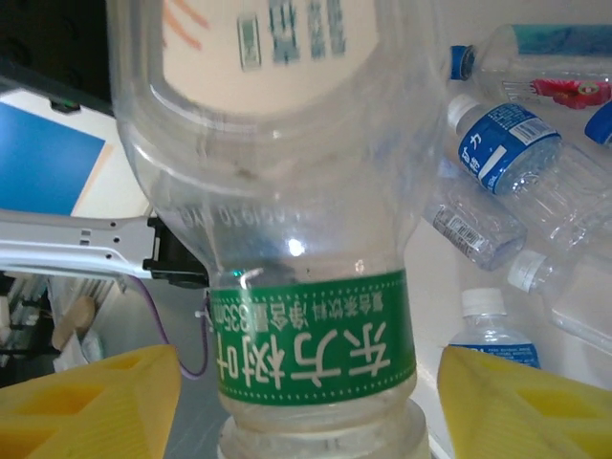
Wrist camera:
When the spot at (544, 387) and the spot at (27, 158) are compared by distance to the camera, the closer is the spot at (544, 387).
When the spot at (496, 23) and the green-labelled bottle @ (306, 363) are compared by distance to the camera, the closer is the green-labelled bottle @ (306, 363).
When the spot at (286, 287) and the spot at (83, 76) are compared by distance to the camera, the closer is the spot at (286, 287).
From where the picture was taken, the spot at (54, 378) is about 7 cm away.
